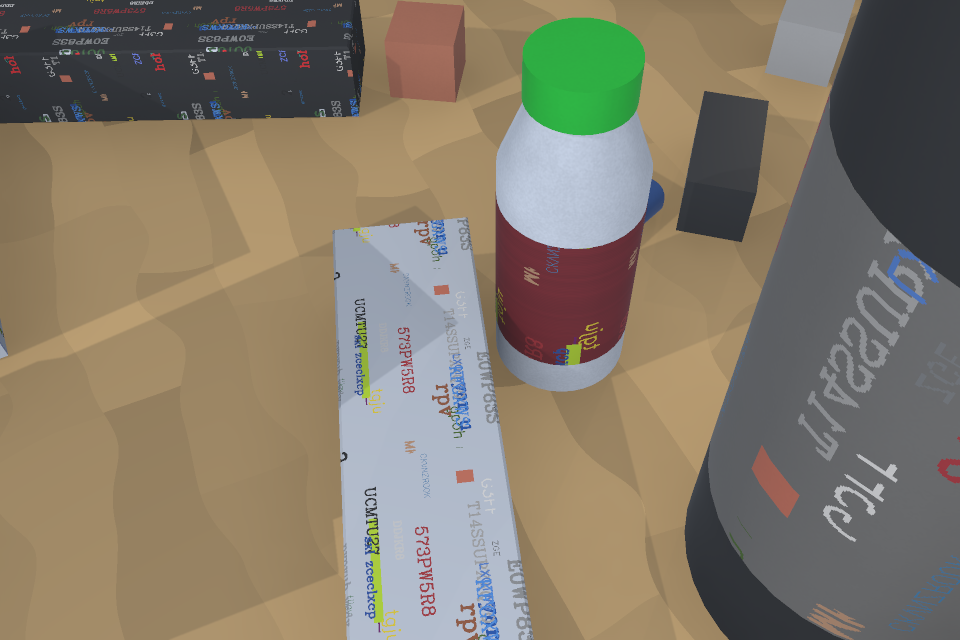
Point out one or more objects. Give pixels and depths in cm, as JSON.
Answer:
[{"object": "bottle", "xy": [571, 204], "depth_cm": 24.6}, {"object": "block", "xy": [723, 166], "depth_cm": 34.0}]

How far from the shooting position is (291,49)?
1.216 feet

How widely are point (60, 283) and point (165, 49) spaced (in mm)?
100

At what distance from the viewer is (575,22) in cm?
24.1

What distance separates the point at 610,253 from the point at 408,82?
17.1 centimetres

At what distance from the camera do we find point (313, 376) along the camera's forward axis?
31.7 cm

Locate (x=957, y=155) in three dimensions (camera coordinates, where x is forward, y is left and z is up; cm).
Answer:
(12.7, -6.4, 2.2)

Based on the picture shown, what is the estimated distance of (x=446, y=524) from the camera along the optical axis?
243 mm

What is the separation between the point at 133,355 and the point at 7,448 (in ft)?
0.158

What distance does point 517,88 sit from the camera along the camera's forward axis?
1.339ft

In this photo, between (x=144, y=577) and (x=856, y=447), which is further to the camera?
(x=144, y=577)

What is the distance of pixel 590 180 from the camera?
24.3 cm

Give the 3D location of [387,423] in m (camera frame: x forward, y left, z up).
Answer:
(0.262, 0.025, -0.028)

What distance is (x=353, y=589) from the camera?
0.763ft

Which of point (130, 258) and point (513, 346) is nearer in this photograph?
point (513, 346)

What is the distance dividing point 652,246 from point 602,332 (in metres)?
0.072

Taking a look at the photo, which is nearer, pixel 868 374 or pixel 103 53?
pixel 868 374

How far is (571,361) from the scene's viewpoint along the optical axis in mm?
299
